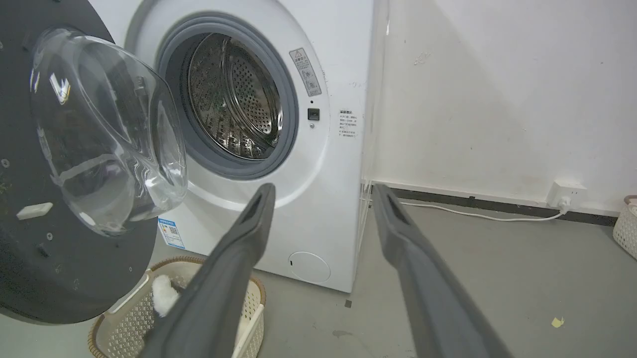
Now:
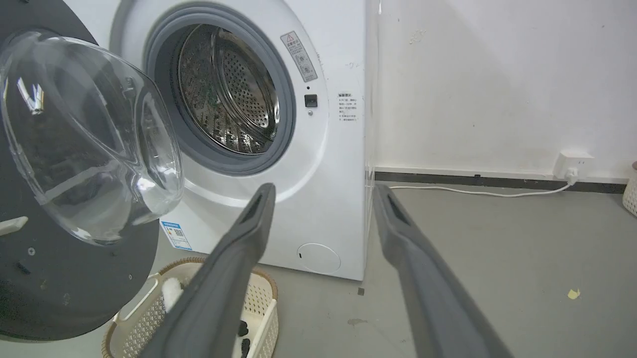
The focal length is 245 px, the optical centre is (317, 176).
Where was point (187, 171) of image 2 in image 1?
[189, 172]
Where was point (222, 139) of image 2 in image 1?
[224, 142]
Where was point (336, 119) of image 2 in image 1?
[336, 133]
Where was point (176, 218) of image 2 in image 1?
[174, 216]
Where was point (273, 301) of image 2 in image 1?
[261, 306]
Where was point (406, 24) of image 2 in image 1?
[412, 45]
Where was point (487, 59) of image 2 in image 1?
[488, 86]
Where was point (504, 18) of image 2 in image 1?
[507, 48]
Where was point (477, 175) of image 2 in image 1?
[471, 197]
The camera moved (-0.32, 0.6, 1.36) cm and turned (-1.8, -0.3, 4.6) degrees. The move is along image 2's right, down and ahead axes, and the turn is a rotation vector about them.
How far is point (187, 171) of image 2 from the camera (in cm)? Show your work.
Same point in image 1: (189, 172)
Lens distortion: small
With the camera's turn undone = (189, 172) rotated by (1.8, 0.3, -4.6) degrees = (190, 175)
Shift in y = 175 - 171 = 4 px, too small to triangulate
Depth ≈ 59.5 cm
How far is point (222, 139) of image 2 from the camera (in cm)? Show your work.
Same point in image 1: (224, 142)
Lens distortion: small
With the camera's turn undone = (224, 142) rotated by (1.8, 0.3, -4.6) degrees = (222, 142)
Shift in y = 142 - 139 = 3 px, too small to triangulate
Depth ≈ 66.8 cm
